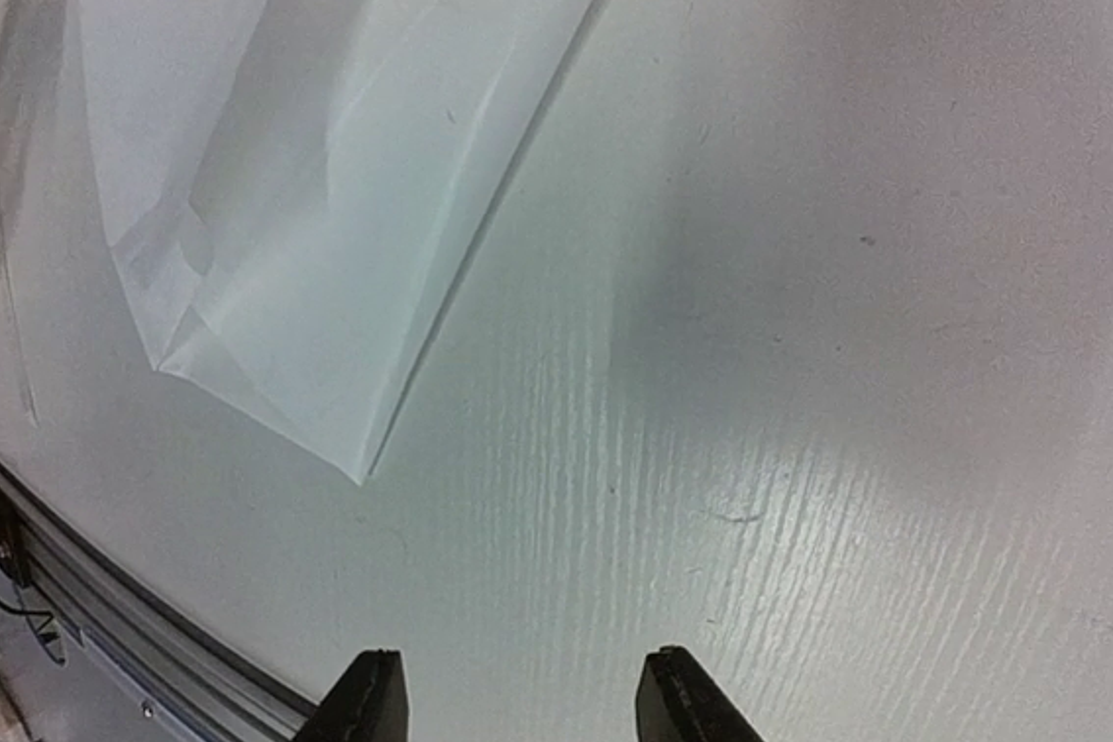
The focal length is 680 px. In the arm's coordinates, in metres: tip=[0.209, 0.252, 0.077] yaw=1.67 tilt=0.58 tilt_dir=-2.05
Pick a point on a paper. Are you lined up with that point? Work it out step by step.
Paper: at (322, 59)
Spot straight below the gripper: (685, 495)
Gap right in the picture ≈ -0.096 m
Gap up in the picture ≈ 0.116 m
Picture right, in the arm's axes = (cos(yaw), sin(yaw)) = (cos(1.67), sin(1.67)) = (-0.099, 0.995)
Picture up, in the arm's axes = (-sin(yaw), cos(yaw)) = (-0.995, -0.099)
Move = gap right × picture right + gap up × picture up = -0.096 × (-0.099, 0.995) + 0.116 × (-0.995, -0.099) = (-0.106, -0.107) m
Target = tip + move = (0.209, 0.252) + (-0.106, -0.107) = (0.103, 0.145) m
Distance to move = √((-0.106)² + (-0.107)²) = 0.151 m
Lined up (within 0.02 m)? 0.151 ≥ 0.02, so no
